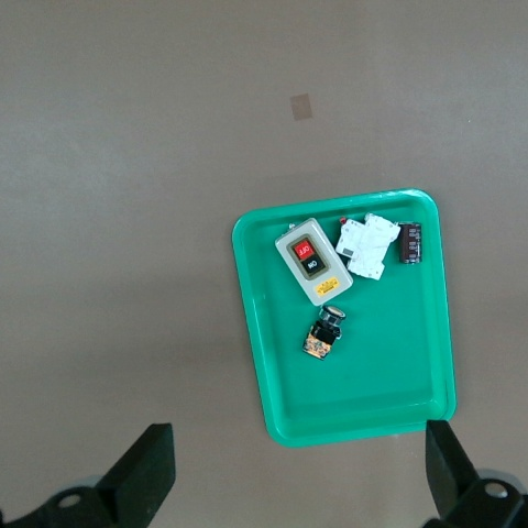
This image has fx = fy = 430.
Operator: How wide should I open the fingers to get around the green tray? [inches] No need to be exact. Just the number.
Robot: 11
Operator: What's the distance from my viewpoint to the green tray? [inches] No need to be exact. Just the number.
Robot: 24
